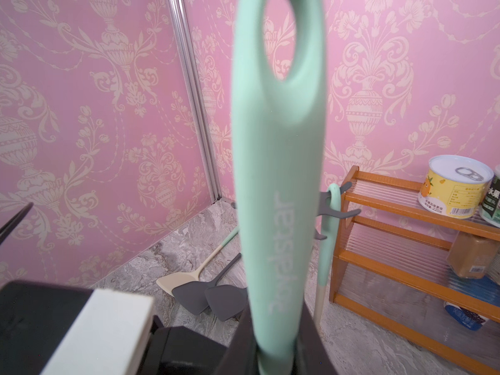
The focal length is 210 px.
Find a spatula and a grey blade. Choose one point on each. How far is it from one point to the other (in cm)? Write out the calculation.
Spatula: at (188, 293), depth: about 51.7 cm
Grey blade: at (226, 297), depth: about 51.6 cm
Offset in the image plane: about 9.3 cm
Depth offset = 51.7 - 51.6 = 0.1 cm
Straight-line distance = sqrt(offset in the image plane^2 + depth offset^2) = sqrt(9.3^2 + 0.1^2) = 9.3 cm
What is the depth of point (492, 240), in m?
0.337
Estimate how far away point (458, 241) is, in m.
0.378
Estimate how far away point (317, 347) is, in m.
0.064
